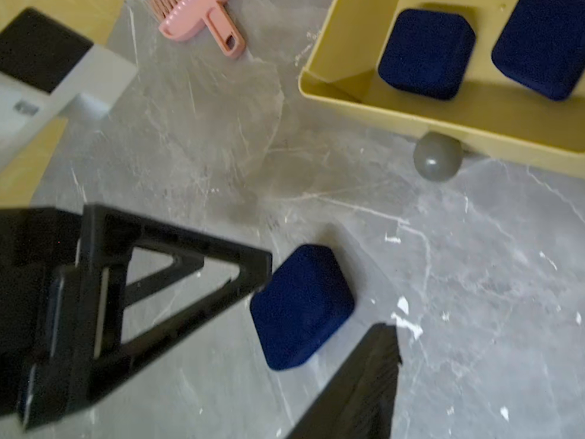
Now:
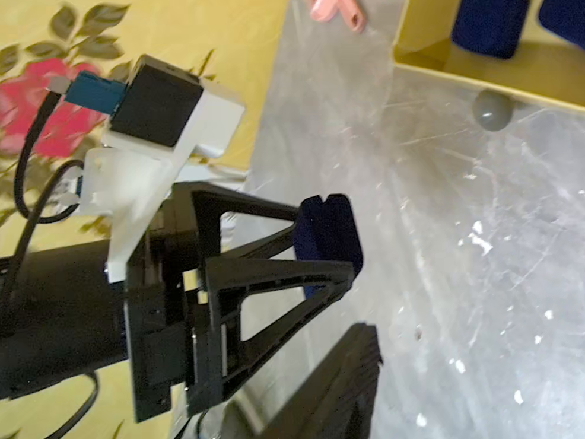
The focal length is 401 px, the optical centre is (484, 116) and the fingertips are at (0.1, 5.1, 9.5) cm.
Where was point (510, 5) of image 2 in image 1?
[456, 40]
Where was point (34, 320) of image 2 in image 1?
out of view
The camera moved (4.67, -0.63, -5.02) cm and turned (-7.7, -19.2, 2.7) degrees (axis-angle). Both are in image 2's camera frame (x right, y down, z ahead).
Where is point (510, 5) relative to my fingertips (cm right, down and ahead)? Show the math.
Same point in image 1: (456, 40)
Lens distortion: small
Without the rotation = (456, 40) rotated by (7.7, 19.2, -2.7) degrees = (589, -23)
Shift in x = 589 - 510 = 79 px
Pixels from centre = 589 - 484 = 105 px
Depth = (focal length * move right - pixels from centre * move ahead) / shift = (401 * 4.67 - 105 * (-5.02)) / 79 = (1872.67 - (-527.1)) / 79 = 2399.77 / 79 = 30.4 cm
Right of the camera ≈ 2.0 cm
Down from the camera ≈ -7.9 cm
From the fingertips = (right, down, depth) - fingertips = (2.0, -7.9, 30.4) - (0.1, 5.1, 9.5) = (1.9, -13.0, 20.9) cm
Between the fingers? no
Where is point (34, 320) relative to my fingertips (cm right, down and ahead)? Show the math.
Same point in image 1: out of view, so can't triangulate
Depth by eye ≈ 17.6 cm
Right of the camera ≈ -19.9 cm
Down from the camera ≈ 8.4 cm
From the fingertips = (right, down, depth) - fingertips = (-19.9, 8.4, 17.6) - (0.1, 5.1, 9.5) = (-20.0, 3.3, 8.1) cm
Between the fingers? no
